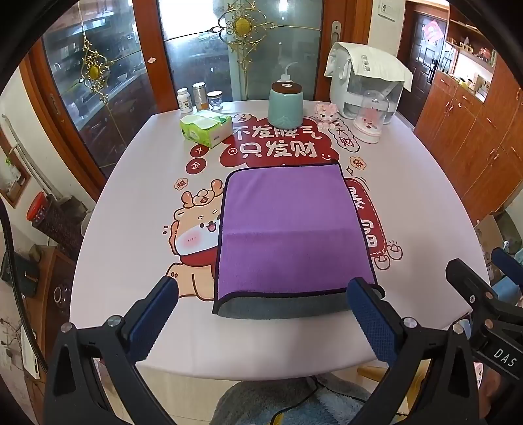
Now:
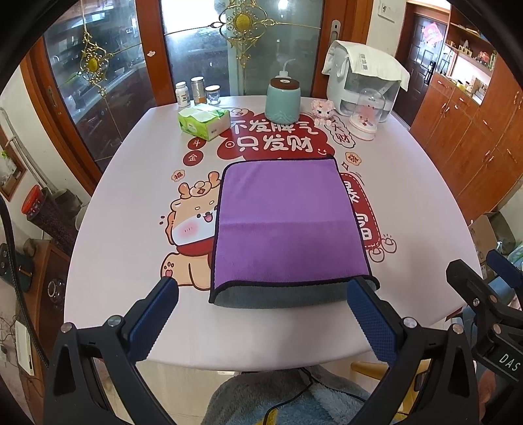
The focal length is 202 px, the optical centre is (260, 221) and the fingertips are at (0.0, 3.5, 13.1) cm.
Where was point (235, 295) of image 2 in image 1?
[239, 306]
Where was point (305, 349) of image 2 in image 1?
[310, 359]
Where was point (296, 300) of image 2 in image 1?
[301, 311]
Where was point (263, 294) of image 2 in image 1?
[267, 305]
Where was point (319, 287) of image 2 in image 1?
[323, 298]
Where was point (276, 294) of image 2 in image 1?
[280, 304]
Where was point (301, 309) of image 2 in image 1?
[305, 319]
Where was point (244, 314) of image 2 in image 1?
[248, 324]
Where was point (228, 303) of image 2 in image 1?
[232, 314]
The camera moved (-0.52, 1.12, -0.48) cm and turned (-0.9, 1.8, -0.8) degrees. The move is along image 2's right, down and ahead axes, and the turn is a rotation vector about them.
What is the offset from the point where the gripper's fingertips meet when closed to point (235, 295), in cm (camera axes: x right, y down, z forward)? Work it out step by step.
Match in image 1: (239, 306)
Lens distortion: small
With the camera's turn undone = (239, 306) rotated by (0.9, -1.8, 0.8) degrees = (232, 302)
Parallax in y = 302 - 295 = 7 px, too small to triangulate
Depth by eye ~ 29.8 cm
Right of the camera ~ -3.8 cm
Down from the camera ~ 11.5 cm
From the fingertips = (right, down, depth) - fingertips = (-3.8, 11.5, 29.8) - (0.0, 3.5, 13.1) = (-3.8, 8.0, 16.7) cm
Would closing now pinch that exact spot? no
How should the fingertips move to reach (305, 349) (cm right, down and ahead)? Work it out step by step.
Match in image 1: (310, 359)
Lens distortion: too large to triangulate
Depth by eye ~ 27.1 cm
Right of the camera ~ 7.2 cm
Down from the camera ~ 20.6 cm
From the fingertips = (right, down, depth) - fingertips = (7.2, 20.6, 27.1) - (0.0, 3.5, 13.1) = (7.2, 17.1, 14.0) cm
Would closing now pinch that exact spot? no
